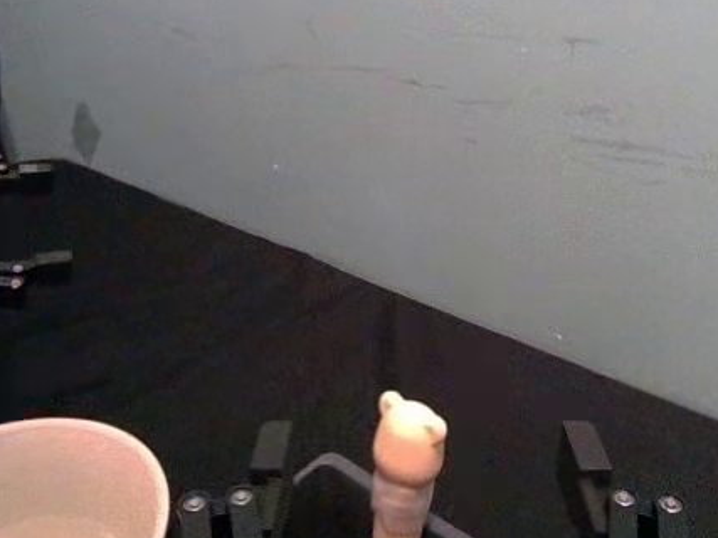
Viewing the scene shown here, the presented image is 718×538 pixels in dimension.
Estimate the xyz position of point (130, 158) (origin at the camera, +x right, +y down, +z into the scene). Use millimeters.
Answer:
(-260, -126, 763)

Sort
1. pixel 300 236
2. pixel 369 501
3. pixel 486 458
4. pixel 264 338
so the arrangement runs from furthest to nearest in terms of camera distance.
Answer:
pixel 300 236 → pixel 264 338 → pixel 486 458 → pixel 369 501

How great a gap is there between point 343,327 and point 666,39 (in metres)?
0.29

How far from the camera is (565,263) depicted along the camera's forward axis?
447mm

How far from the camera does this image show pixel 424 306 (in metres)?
0.53

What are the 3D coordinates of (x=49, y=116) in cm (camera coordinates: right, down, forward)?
(-39.3, -19.4, 85.1)

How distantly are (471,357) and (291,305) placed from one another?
150mm

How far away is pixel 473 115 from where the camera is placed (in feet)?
1.48

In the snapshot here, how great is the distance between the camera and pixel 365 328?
19.65 inches

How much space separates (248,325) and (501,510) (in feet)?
0.78

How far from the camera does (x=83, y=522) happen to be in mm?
314

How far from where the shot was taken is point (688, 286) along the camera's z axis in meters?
0.40

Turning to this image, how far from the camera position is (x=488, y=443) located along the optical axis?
0.39 meters

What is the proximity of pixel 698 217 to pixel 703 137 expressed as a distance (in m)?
0.05

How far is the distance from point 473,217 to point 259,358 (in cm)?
18.3

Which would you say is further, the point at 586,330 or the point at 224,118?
the point at 224,118

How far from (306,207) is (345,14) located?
0.18 metres

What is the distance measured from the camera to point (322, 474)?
213mm

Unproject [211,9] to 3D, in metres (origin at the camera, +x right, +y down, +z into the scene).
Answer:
(-0.132, -0.232, 0.586)

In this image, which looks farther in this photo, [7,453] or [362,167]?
[362,167]

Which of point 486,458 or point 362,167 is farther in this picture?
point 362,167

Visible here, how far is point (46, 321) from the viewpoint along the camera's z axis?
51.6 centimetres

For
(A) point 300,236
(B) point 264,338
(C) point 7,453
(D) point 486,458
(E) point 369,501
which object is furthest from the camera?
(A) point 300,236
